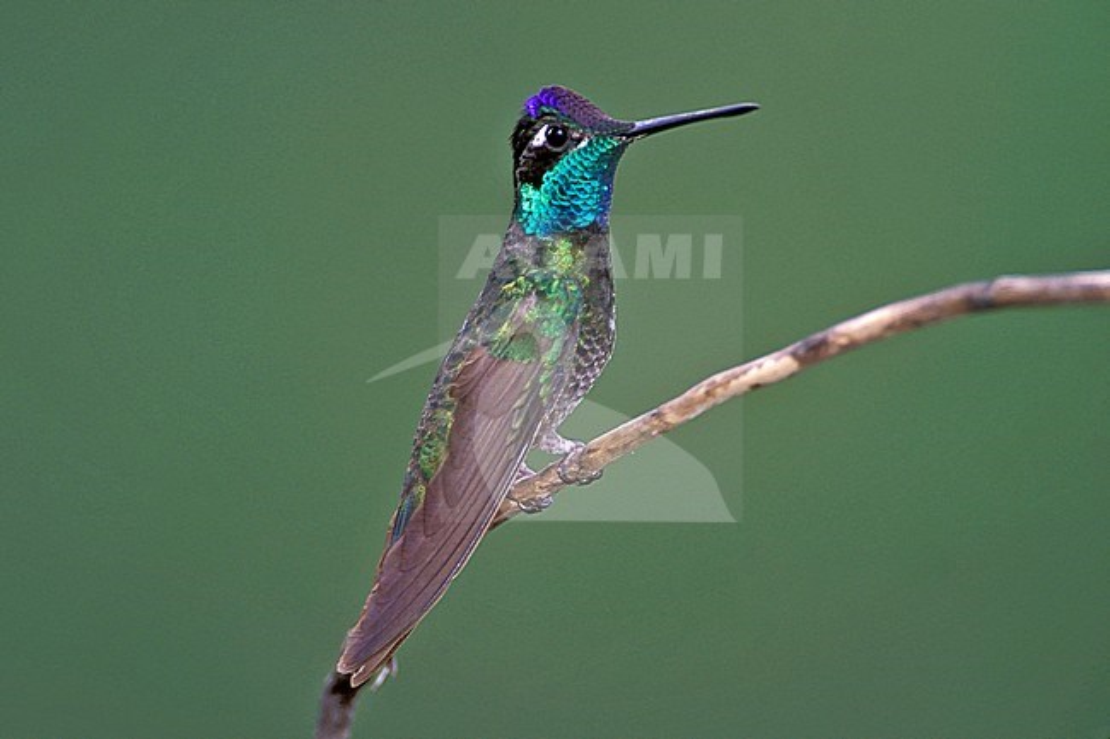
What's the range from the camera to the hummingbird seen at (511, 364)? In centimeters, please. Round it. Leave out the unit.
30
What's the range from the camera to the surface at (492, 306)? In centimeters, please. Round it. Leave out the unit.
31
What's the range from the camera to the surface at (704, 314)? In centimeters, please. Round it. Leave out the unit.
40
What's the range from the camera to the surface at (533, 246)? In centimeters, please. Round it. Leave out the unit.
31
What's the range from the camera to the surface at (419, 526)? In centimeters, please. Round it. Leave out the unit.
29
